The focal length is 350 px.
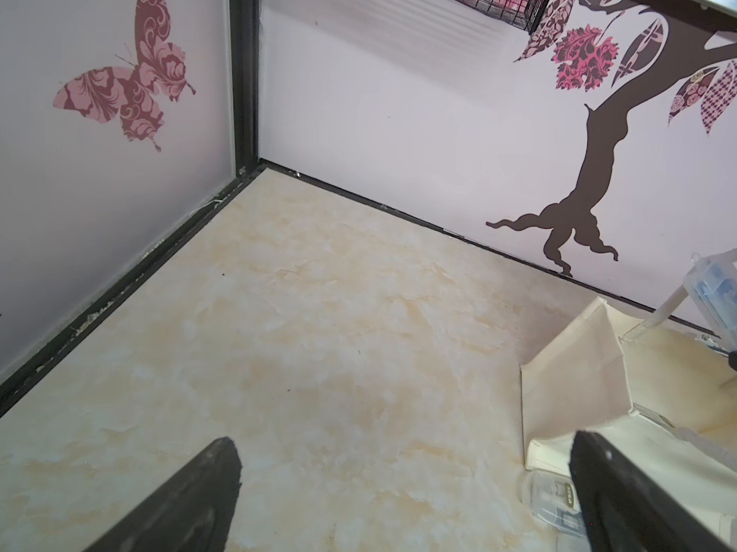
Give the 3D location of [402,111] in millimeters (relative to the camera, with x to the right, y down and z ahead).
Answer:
(58, -249, 553)

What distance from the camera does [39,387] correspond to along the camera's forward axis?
0.340 metres

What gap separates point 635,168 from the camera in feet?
1.701

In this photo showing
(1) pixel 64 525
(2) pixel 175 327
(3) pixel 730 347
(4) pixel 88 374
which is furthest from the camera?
(2) pixel 175 327

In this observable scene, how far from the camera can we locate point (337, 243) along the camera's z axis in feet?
1.785

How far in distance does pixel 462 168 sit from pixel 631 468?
0.560 m

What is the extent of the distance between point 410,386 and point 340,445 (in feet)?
0.329

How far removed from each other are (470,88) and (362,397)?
438 mm

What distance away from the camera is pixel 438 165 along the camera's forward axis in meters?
0.591

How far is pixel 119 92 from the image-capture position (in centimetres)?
39.2

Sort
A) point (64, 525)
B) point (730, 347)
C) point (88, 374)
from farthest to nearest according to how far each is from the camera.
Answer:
1. point (88, 374)
2. point (64, 525)
3. point (730, 347)

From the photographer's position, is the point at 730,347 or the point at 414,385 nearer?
the point at 730,347

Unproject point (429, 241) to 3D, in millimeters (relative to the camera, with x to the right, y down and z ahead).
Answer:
(108, -56, 592)

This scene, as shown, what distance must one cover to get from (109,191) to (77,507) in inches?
11.71

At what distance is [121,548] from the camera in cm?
6.8

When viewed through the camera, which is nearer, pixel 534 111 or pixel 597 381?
pixel 597 381

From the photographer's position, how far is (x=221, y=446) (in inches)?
3.78

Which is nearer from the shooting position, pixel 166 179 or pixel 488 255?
pixel 166 179

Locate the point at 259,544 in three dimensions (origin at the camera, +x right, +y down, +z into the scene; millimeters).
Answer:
(-83, 198, 295)

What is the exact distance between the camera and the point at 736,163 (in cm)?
47.8

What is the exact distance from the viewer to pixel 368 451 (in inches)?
13.97

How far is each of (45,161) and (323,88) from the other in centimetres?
36.1

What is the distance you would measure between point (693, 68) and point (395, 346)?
20.90 inches
